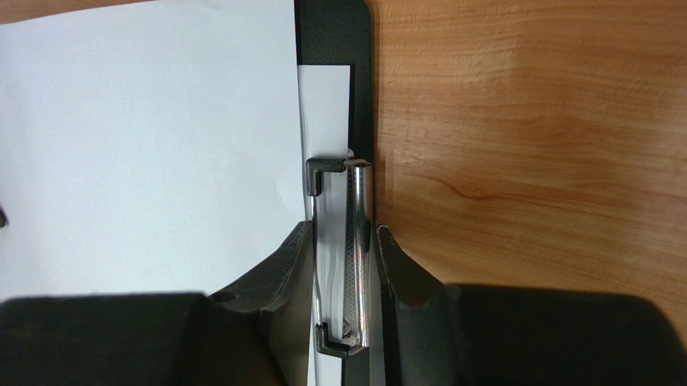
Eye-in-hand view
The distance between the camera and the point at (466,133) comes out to 12.4 centimetres.
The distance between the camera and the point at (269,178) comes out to 16.9 centimetres.
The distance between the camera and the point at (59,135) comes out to 24.7 centimetres.
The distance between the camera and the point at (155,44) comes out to 18.2 centimetres.
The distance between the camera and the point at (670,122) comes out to 9.4 centimetres.
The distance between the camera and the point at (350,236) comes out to 14.7 centimetres.
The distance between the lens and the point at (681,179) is 9.5 centimetres.
